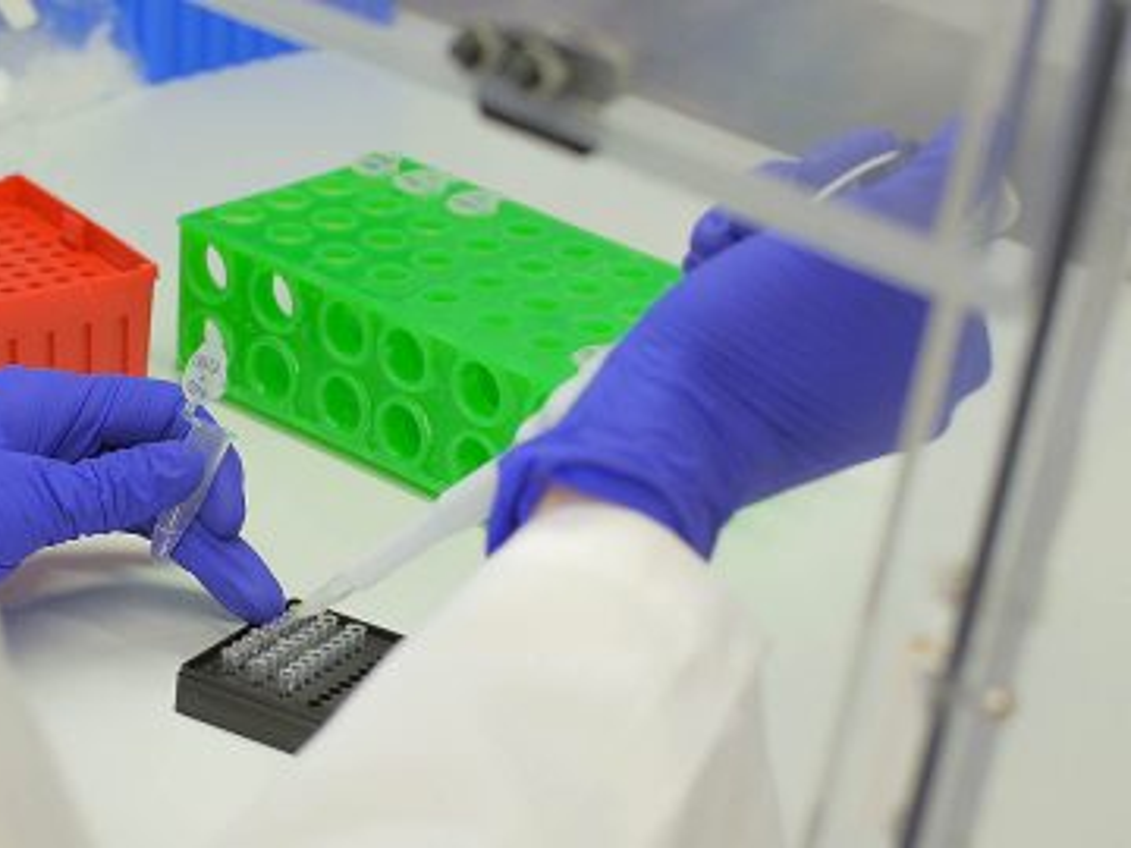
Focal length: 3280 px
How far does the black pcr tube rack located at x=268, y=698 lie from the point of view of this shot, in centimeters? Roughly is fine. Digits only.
116

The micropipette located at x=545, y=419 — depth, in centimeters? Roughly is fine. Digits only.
101

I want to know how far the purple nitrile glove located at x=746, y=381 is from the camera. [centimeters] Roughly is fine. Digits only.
99

